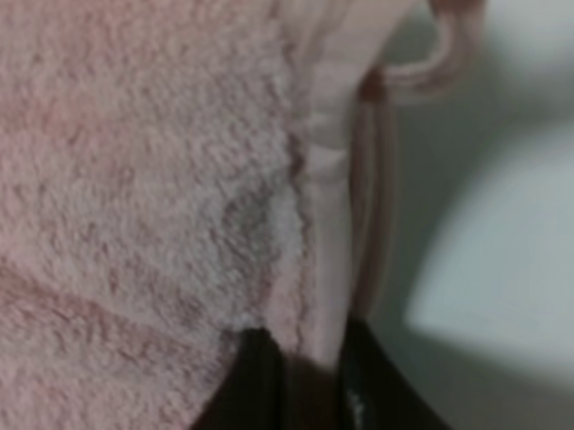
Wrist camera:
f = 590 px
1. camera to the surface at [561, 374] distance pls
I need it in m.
0.109 m
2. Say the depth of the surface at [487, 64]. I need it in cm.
10.5 cm
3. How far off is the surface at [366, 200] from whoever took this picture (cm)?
11.1 cm
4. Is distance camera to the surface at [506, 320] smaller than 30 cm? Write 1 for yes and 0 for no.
1
